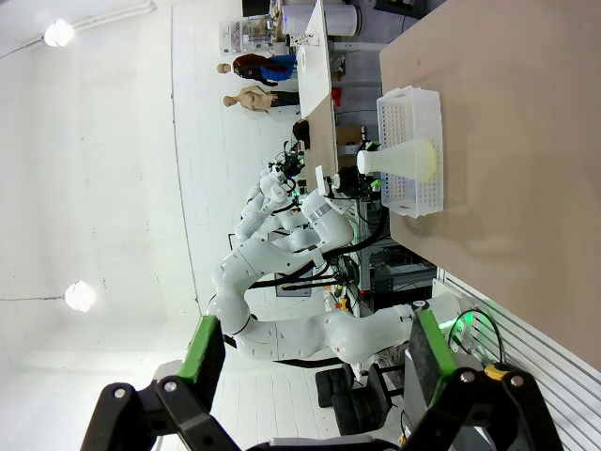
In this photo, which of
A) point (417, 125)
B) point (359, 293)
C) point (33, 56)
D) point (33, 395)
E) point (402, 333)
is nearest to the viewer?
point (417, 125)

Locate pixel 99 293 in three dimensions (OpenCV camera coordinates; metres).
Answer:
(-3.257, 0.994, 4.735)

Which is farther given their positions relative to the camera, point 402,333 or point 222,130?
point 222,130

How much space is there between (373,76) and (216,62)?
2439 millimetres

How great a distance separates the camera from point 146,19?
12.936 feet

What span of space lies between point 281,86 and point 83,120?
2980 millimetres

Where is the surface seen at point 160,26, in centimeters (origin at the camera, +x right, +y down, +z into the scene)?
(-206.1, -296.5, 401.5)

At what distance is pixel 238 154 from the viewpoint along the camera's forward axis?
464.8cm

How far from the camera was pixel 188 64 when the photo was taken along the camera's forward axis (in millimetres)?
4255

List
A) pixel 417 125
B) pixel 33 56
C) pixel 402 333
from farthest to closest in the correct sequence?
pixel 33 56
pixel 402 333
pixel 417 125

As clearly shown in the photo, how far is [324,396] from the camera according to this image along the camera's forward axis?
10.478 ft

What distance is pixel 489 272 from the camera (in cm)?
56.8

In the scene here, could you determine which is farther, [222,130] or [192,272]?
[192,272]

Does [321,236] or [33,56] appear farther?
[33,56]

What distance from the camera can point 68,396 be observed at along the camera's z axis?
3.14 m

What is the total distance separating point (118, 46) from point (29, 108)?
1.75m

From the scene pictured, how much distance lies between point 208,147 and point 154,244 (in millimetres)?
1633

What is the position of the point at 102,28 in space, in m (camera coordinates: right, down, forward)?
(-2.994, -3.043, 3.836)

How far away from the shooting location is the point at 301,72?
2.24 metres

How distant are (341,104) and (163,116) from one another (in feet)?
8.26

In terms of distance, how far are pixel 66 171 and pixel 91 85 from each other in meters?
1.35

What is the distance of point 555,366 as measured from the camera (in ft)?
1.71

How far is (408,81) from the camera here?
2.603 ft
